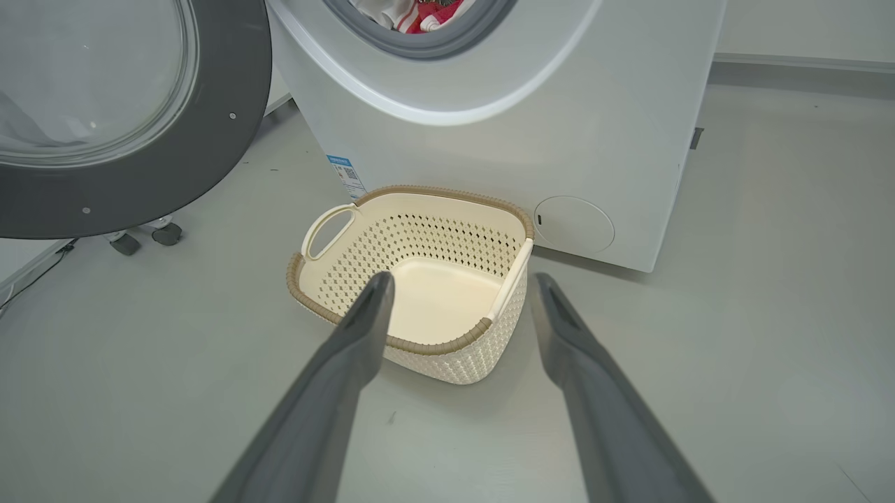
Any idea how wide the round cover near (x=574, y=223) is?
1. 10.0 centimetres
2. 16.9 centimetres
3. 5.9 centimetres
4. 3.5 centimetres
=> 1. 10.0 centimetres
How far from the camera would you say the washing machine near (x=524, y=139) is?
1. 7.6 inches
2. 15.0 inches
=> 2. 15.0 inches
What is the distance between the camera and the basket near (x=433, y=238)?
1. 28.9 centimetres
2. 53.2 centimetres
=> 2. 53.2 centimetres
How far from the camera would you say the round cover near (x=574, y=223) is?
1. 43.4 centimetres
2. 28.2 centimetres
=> 1. 43.4 centimetres
